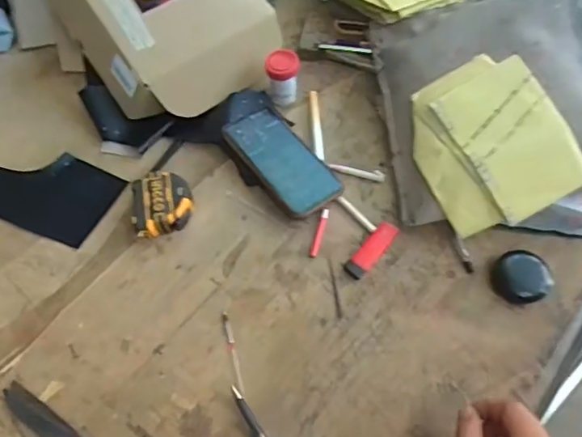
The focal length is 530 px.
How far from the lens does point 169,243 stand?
63.9 cm

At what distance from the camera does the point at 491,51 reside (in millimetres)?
640

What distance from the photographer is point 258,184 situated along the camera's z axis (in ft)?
2.178

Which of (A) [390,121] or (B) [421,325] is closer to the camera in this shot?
(B) [421,325]

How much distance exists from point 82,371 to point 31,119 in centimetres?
38.3

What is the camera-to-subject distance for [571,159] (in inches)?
22.68

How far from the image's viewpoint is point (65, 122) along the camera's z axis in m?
0.738

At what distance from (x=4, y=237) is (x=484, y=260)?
580mm

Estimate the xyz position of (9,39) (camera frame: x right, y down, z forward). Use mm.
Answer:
(-432, -275, 806)

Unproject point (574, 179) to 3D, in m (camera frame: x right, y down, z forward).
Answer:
(0.311, -0.043, 0.576)

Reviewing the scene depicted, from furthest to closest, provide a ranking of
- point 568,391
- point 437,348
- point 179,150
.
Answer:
point 568,391, point 179,150, point 437,348

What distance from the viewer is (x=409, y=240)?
62.9cm

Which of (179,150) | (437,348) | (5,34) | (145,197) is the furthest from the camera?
(5,34)

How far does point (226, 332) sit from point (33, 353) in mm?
214

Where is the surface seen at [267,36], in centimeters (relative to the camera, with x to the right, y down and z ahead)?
(-3.3, -24.9, 72.0)

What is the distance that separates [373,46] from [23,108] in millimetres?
506

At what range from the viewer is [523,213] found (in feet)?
1.893

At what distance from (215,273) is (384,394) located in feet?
0.760

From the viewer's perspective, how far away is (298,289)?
60.3 centimetres

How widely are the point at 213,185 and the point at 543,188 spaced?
0.392 m

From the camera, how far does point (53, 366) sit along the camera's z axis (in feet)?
1.873

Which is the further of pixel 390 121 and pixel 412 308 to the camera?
pixel 390 121
